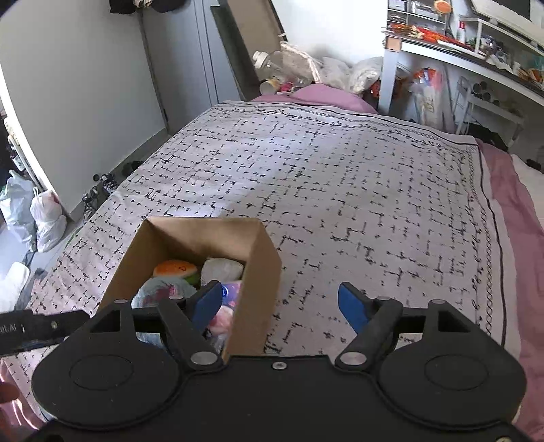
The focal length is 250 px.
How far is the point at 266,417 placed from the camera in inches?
1.52

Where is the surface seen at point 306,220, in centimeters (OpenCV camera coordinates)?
(3.7, -0.5, 35.7)

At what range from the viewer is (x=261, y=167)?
47.5 centimetres

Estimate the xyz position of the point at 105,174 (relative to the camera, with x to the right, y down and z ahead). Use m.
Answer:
(-0.946, -0.268, 1.126)

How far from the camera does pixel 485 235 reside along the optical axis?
1.029ft

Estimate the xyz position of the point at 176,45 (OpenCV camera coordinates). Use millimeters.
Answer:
(-589, -1027, 1104)

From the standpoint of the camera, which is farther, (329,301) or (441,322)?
(329,301)

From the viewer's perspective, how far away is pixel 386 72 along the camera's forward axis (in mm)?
573

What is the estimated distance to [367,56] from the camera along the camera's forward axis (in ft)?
2.773

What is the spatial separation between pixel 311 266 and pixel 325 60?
84.6cm

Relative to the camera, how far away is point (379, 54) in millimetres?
814

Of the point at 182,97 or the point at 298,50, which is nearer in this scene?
the point at 298,50

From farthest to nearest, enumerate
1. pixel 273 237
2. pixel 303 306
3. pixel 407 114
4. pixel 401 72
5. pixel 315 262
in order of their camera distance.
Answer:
1. pixel 407 114
2. pixel 401 72
3. pixel 273 237
4. pixel 315 262
5. pixel 303 306

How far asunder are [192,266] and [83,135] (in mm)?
1317

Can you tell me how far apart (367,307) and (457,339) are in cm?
4.3

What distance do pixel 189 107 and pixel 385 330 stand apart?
1658mm

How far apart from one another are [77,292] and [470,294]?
58.6 cm

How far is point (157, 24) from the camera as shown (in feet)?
3.325

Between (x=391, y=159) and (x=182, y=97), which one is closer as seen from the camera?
(x=391, y=159)

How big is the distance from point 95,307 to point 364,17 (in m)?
1.212

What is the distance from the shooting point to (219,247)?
0.281 m

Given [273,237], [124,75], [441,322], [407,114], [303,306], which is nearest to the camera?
[441,322]

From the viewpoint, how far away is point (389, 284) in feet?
0.920
